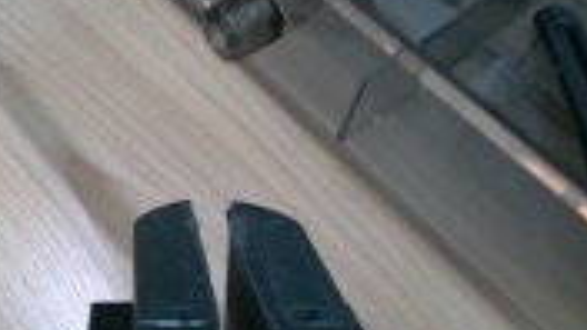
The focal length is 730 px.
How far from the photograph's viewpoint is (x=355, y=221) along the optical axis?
0.210m

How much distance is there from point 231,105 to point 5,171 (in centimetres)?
7.1

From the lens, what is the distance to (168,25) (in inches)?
9.35

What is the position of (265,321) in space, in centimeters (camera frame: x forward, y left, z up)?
(7.9, 0.3, -1.7)

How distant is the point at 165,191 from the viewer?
202mm

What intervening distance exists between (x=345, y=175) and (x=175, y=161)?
0.163 ft

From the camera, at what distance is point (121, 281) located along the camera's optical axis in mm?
184

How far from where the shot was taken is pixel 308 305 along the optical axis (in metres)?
0.079

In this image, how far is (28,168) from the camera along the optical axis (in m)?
0.196

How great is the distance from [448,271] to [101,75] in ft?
0.381

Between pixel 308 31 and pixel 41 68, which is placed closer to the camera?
pixel 308 31

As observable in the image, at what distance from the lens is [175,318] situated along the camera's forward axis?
0.076m

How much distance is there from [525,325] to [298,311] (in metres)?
0.141

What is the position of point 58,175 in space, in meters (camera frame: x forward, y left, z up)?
(0.197, 0.066, -0.003)

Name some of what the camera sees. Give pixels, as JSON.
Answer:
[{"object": "drawer", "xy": [515, 35]}]

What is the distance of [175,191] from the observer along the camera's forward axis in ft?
0.665
